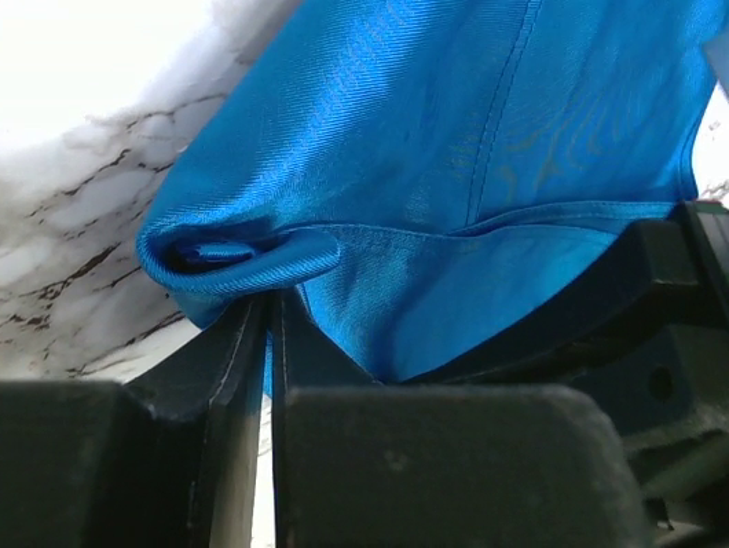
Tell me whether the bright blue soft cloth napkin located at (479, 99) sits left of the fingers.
no
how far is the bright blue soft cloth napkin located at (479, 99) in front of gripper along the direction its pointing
6.4 cm
